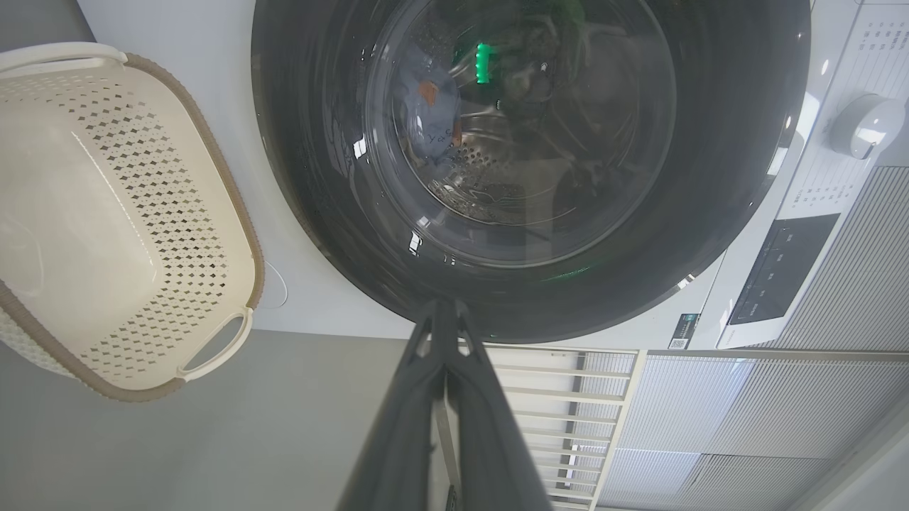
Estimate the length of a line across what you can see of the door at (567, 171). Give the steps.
Actual size ≈ 44.1 cm
Opposite edges: (274, 171), (766, 171)
Size in the image = 766 − 274 = 492 px
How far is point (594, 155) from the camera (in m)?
0.33
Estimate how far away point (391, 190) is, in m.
0.39
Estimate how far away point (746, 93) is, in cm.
25.0
